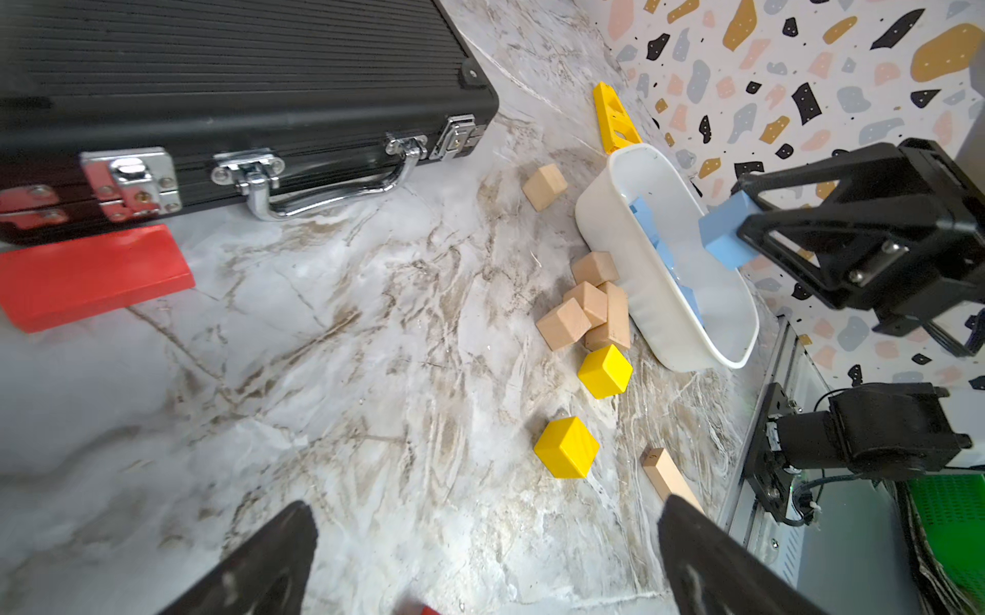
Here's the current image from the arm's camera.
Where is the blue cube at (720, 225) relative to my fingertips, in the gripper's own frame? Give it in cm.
right: 15.7 centimeters; up: 3.6 centimeters; forward: 17.2 centimeters

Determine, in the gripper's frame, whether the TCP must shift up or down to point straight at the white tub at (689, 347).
down

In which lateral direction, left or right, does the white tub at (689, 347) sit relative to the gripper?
right

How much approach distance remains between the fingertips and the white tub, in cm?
23.3 centimeters

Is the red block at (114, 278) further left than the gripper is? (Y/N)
Y

